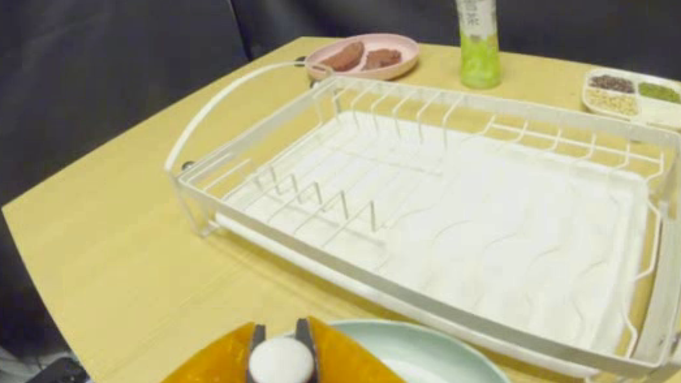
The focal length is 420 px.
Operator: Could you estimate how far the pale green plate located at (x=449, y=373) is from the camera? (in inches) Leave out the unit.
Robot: 8.4
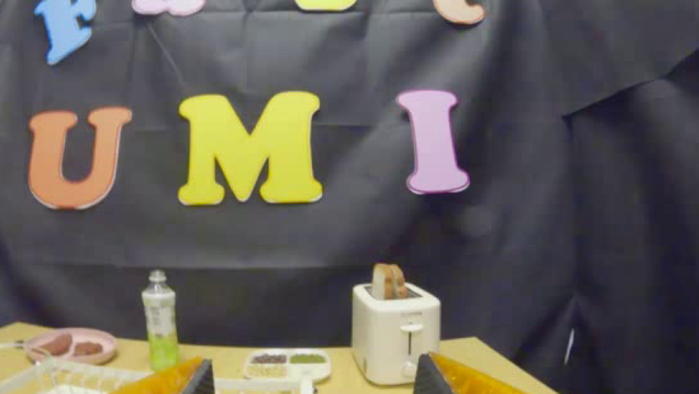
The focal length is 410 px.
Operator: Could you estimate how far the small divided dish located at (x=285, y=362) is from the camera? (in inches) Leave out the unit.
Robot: 27.2
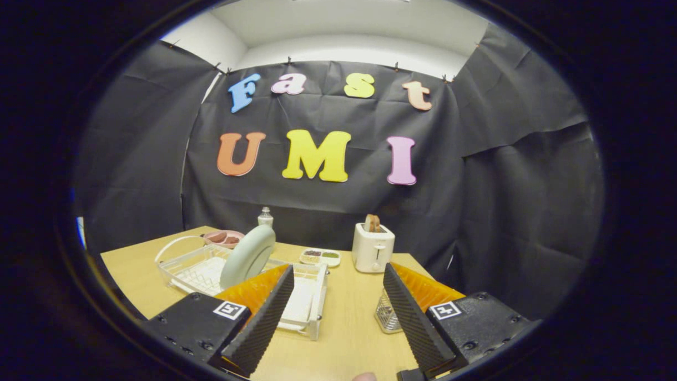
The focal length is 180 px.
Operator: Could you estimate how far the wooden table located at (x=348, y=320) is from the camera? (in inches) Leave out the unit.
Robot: 11.2
